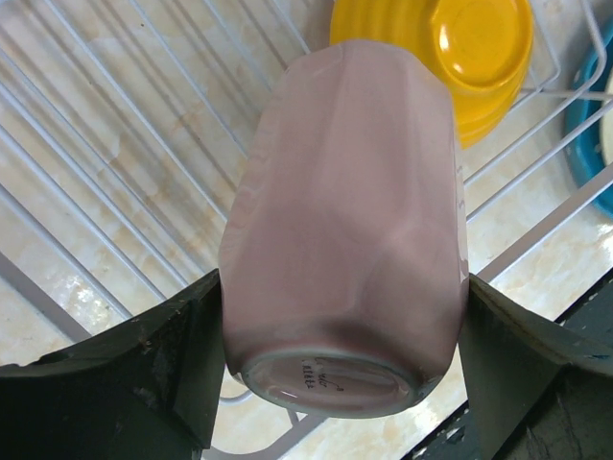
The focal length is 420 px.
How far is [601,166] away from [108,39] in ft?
1.074

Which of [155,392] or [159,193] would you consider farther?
[159,193]

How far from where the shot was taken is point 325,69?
0.456 ft

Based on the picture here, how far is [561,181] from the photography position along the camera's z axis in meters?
0.306

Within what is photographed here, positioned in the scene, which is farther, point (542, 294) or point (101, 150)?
point (542, 294)

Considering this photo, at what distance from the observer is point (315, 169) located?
4.32 inches

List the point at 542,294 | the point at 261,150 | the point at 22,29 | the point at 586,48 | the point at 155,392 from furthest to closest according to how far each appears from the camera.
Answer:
the point at 542,294, the point at 586,48, the point at 22,29, the point at 261,150, the point at 155,392

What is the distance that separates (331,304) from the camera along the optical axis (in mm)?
91

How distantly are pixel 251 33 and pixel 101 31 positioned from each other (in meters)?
0.078

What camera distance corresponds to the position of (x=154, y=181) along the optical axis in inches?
9.69

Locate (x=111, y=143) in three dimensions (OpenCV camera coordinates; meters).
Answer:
(-0.107, -0.048, 0.237)

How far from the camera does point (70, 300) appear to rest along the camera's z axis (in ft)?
0.824

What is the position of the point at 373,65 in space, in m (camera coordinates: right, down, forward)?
(0.022, -0.054, 0.135)

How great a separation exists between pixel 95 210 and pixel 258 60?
12.6cm

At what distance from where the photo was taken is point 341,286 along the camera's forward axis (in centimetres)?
9.2

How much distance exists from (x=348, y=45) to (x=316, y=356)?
0.344ft

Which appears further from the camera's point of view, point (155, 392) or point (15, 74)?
point (15, 74)

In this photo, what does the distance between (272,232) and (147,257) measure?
6.86 inches

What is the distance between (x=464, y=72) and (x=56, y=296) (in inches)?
9.99

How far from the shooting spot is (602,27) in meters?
0.280

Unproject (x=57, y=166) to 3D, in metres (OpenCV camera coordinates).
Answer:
(-0.134, -0.034, 0.235)

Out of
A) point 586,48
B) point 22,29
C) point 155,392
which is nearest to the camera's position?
point 155,392

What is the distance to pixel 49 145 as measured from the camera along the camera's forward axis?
0.231m
